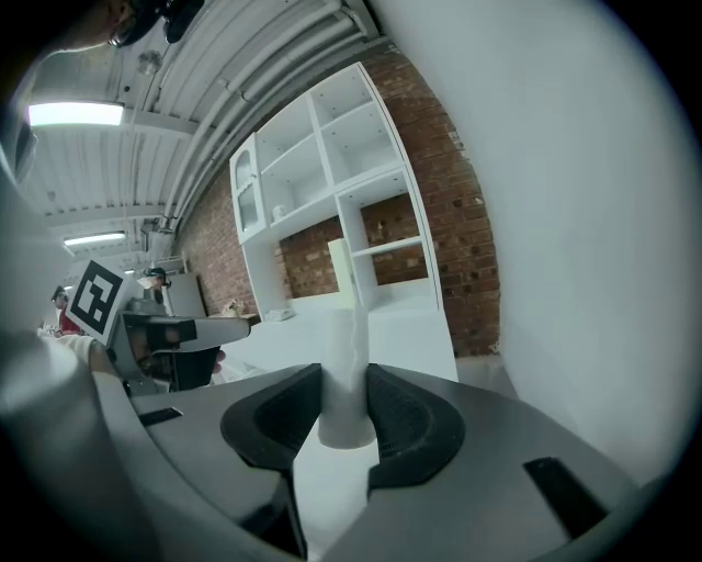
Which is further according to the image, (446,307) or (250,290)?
(250,290)

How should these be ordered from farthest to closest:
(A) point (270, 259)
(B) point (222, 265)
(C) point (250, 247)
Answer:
1. (B) point (222, 265)
2. (A) point (270, 259)
3. (C) point (250, 247)

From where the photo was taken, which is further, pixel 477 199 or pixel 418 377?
pixel 477 199

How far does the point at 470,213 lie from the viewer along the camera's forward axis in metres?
0.648

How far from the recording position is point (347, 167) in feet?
2.385

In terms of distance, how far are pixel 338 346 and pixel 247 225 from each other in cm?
102.4

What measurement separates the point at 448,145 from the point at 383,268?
73.1 cm

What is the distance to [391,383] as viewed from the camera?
80 mm

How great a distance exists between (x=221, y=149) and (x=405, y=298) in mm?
2197

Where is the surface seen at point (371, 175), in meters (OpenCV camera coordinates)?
(0.079, -0.379, 0.521)

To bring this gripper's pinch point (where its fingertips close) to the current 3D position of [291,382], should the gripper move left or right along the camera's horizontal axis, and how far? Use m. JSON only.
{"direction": "left", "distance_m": 0.023}

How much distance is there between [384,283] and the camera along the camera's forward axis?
89.5cm

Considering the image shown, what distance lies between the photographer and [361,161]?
0.744 metres

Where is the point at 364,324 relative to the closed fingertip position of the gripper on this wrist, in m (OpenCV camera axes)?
(0.018, -0.024, 0.006)

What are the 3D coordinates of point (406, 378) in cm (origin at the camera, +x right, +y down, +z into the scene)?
(3.3, 5.4, 8.4)

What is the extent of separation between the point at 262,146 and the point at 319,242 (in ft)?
2.315

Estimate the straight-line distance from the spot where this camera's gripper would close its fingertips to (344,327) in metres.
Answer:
0.024

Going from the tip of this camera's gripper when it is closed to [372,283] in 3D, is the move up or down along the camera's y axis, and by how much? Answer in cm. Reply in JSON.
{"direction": "up", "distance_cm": 4.9}

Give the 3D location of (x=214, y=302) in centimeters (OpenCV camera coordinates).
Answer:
(-188.6, 27.3, 195.5)

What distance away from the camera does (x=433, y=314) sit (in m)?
0.496

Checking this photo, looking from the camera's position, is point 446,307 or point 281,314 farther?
point 281,314

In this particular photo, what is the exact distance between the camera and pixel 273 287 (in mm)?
1078

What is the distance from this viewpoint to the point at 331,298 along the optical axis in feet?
3.148

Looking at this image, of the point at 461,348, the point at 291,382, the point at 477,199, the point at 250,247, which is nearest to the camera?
the point at 291,382

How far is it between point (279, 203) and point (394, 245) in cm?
70.6

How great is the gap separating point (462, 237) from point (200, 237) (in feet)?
9.710

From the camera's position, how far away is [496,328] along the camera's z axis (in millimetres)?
675
